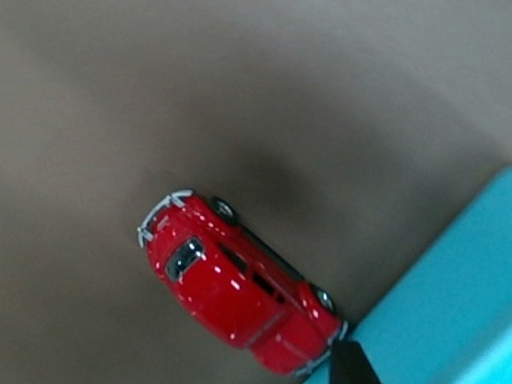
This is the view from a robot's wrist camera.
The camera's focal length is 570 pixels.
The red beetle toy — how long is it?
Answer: Approximately 11.0 cm
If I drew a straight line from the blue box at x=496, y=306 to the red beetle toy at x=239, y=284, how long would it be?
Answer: Approximately 10.6 cm
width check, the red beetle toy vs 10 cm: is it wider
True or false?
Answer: False
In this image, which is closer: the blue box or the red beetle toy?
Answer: The blue box
